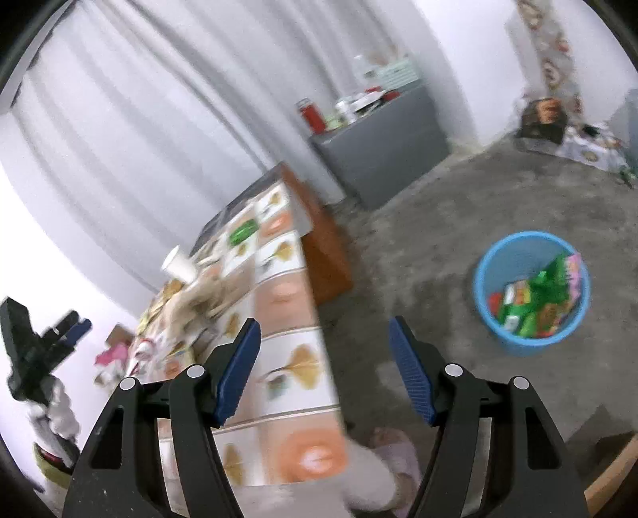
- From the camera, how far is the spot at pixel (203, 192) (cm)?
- The depth is 116.8 centimeters.
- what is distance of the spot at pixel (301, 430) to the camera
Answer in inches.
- About 7.4 inches from the camera.
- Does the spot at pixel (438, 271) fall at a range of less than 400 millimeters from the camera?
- No
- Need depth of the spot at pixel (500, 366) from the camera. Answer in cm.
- It's 44.8 centimeters away.
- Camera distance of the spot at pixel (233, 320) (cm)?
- 32.4 centimeters or so.
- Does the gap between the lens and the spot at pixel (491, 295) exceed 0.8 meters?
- No
